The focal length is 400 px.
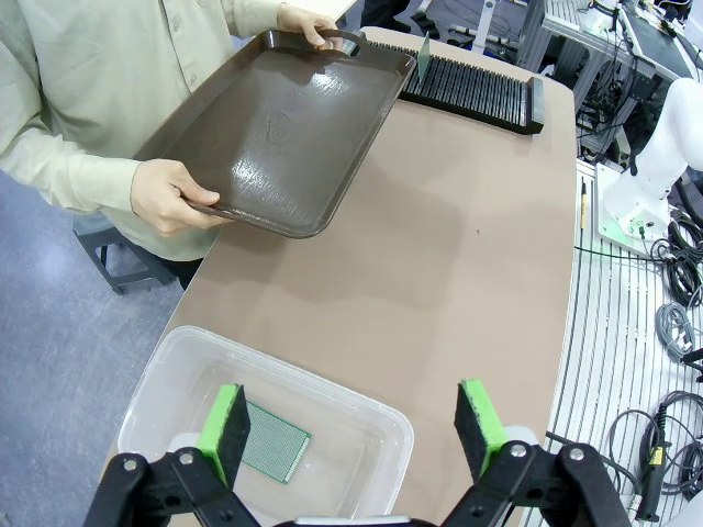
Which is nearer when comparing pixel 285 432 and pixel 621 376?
pixel 285 432

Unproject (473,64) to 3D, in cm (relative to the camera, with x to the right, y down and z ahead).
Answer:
(30.3, -50.9, 86.7)

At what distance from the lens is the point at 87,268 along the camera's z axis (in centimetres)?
157.3

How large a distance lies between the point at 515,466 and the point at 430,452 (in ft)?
1.509

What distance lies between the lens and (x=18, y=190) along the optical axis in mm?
1785

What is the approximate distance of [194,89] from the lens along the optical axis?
52.8cm

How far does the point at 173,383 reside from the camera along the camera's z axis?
0.483 m

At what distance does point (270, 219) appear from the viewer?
434mm

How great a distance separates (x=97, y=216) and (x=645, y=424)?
5.633 feet

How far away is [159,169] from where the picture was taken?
1.245 feet

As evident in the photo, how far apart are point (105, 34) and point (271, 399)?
0.532m

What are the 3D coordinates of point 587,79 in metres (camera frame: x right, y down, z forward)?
(1.127, -0.906, 1.516)

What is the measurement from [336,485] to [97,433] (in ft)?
4.338

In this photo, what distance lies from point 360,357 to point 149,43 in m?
0.526

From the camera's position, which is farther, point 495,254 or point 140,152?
point 495,254

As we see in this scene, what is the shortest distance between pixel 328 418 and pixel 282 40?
2.027ft

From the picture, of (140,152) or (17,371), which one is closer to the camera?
(140,152)

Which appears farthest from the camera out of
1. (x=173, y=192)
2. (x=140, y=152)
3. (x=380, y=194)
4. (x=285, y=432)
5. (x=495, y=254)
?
(x=380, y=194)

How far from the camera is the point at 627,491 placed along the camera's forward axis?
1.841ft

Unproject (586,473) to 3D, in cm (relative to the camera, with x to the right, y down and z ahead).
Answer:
(5.9, 5.2, 7.8)

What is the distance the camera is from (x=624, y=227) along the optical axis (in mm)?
815

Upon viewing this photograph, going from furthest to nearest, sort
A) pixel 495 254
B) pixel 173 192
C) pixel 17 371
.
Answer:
pixel 17 371 → pixel 495 254 → pixel 173 192

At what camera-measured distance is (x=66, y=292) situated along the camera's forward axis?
1.513 meters
